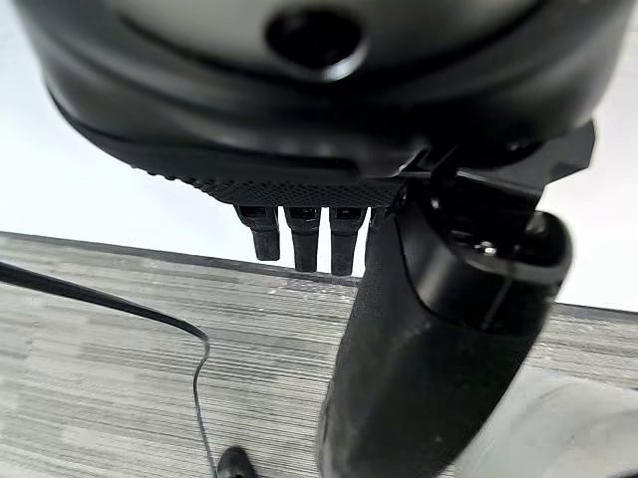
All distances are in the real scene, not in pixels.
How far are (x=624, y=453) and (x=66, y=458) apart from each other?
0.865 metres

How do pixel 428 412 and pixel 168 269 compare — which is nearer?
pixel 428 412

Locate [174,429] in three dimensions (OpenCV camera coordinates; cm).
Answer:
(-30.9, 34.9, 59.1)

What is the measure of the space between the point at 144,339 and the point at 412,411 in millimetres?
689

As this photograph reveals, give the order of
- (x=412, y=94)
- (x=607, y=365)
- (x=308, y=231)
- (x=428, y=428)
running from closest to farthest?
(x=412, y=94) < (x=428, y=428) < (x=308, y=231) < (x=607, y=365)

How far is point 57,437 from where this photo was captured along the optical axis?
59.7cm

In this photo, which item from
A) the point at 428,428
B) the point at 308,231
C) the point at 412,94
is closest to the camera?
the point at 412,94

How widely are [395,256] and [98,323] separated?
764 millimetres

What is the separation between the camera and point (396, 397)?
68 mm

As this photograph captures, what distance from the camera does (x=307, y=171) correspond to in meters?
0.060

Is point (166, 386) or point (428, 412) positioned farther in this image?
point (166, 386)

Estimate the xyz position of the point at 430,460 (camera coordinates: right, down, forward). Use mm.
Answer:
(25, 54, 77)

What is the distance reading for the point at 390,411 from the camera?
0.233 feet

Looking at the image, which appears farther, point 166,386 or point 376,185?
point 166,386

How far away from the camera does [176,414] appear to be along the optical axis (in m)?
0.594

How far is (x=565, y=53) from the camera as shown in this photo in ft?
0.158

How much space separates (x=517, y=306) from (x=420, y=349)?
0.75 inches

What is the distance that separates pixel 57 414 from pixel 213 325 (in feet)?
1.199

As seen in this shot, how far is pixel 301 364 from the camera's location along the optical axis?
0.599 meters

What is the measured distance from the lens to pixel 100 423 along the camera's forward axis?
599mm

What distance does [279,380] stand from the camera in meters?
0.596

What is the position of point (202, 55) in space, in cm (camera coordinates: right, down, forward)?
(-1.9, -2.8, 4.4)

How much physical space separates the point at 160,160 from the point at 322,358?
1.932ft
